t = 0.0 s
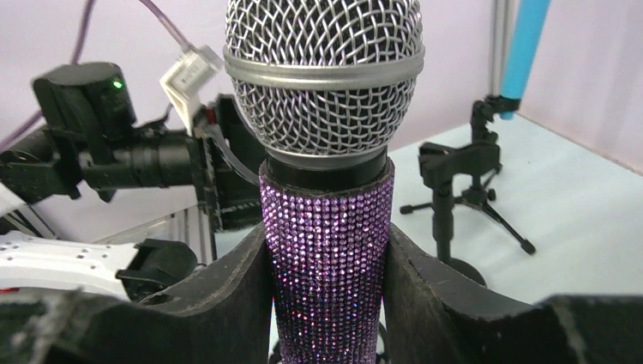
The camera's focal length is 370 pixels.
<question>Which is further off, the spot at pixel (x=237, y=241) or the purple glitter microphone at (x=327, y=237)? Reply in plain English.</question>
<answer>The spot at pixel (x=237, y=241) is the farther one.</answer>
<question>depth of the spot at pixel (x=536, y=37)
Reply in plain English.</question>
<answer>46.0 centimetres, roughly.</answer>
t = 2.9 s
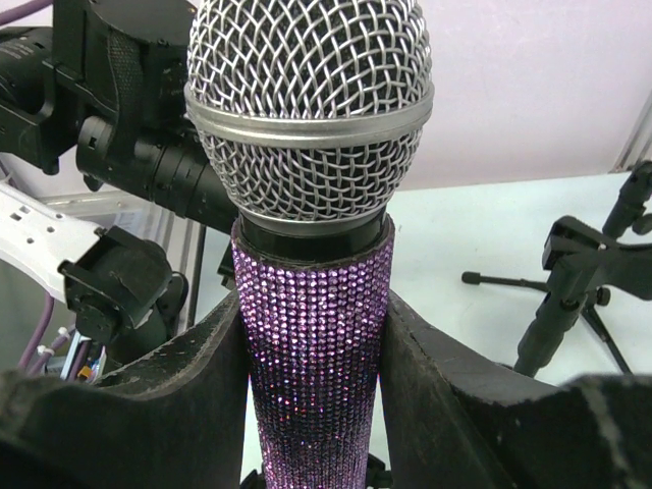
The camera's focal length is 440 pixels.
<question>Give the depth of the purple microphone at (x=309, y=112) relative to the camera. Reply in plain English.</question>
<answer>The camera is 7.3 centimetres from the purple microphone at (x=309, y=112).</answer>
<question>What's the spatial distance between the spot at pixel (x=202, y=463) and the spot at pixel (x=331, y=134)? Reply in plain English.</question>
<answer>Roughly 6.2 centimetres.</answer>
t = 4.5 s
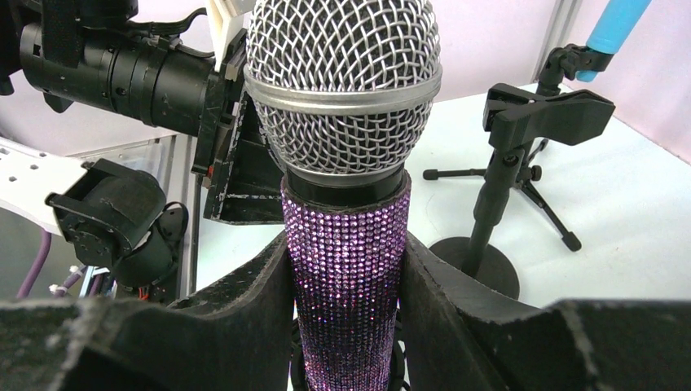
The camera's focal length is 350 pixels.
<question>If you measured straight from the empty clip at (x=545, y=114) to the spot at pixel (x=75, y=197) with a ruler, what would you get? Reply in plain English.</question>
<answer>My estimate is 39.6 centimetres.</answer>
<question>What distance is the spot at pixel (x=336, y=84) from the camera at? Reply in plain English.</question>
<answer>Approximately 7.5 centimetres.</answer>
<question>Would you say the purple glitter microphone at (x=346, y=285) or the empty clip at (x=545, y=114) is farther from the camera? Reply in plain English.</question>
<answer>That's the empty clip.</answer>
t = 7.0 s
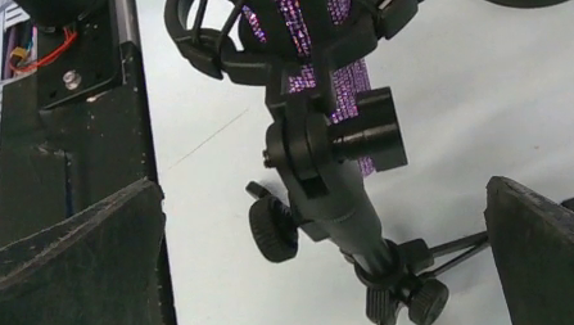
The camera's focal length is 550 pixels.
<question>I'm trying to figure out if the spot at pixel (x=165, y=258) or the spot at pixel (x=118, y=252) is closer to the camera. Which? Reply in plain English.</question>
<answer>That's the spot at pixel (x=118, y=252).</answer>
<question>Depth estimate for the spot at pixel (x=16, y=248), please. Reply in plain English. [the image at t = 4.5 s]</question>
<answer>I'd say 46.8 centimetres.</answer>
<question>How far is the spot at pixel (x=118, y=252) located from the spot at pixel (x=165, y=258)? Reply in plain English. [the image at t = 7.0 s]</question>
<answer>They're about 25.2 centimetres apart.</answer>
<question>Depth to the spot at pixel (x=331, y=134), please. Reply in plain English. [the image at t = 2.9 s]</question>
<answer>7.4 centimetres from the camera.</answer>
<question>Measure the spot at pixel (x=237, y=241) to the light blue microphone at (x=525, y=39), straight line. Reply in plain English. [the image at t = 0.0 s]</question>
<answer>55.2 centimetres or so.</answer>
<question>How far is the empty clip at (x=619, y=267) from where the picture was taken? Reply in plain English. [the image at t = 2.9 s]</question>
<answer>Its depth is about 25.9 centimetres.</answer>
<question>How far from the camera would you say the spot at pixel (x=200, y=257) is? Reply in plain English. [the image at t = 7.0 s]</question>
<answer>The depth is 35.5 centimetres.</answer>
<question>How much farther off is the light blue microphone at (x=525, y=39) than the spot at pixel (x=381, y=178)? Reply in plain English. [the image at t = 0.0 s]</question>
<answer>Looks like 36.4 centimetres.</answer>
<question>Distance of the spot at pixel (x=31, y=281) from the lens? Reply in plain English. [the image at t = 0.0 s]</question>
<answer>It's roughly 47.1 centimetres from the lens.</answer>
